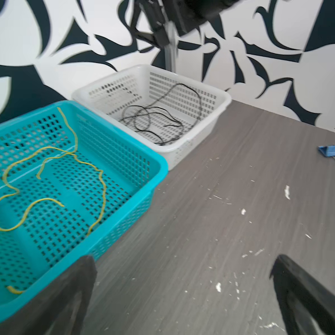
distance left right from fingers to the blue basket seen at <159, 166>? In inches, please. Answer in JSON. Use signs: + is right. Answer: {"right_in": -1.4}
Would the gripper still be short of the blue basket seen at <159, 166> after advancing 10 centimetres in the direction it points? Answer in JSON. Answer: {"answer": true}
